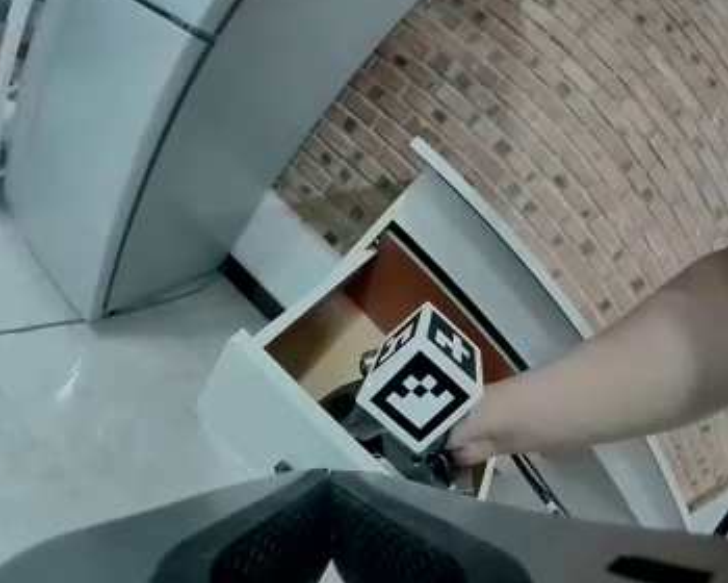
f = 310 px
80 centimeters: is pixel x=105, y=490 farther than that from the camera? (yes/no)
no
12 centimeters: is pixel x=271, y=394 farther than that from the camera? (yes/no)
yes
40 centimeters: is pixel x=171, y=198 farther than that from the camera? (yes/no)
yes
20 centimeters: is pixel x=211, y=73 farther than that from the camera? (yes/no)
yes
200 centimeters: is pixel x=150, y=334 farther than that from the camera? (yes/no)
no
